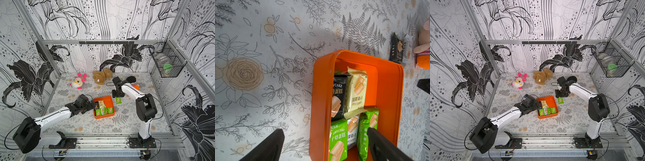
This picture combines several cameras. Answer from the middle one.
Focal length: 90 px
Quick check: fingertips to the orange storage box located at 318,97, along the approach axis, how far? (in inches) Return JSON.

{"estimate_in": 1.9}

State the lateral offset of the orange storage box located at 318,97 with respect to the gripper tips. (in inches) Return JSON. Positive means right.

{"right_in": -0.3}

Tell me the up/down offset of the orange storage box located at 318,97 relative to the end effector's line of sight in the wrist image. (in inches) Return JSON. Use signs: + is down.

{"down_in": -0.2}

